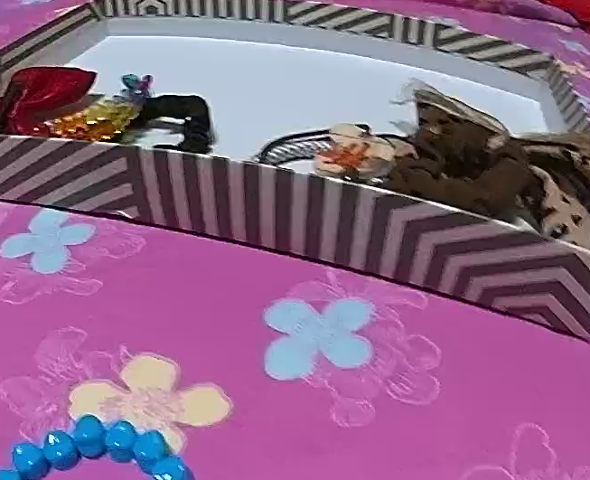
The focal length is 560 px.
Measured in 3D, the distance from point (502, 224) to point (345, 273) is 6.1 cm.
Comparing how far point (502, 224) and point (345, 273) are from the camera, the farther is point (345, 273).
Between point (98, 439) and point (248, 196), the more distant from the lens is point (248, 196).
Checking point (325, 189) against point (29, 62), the one with less depth is point (325, 189).
The range from the camera to point (529, 390) is 16.7 cm.
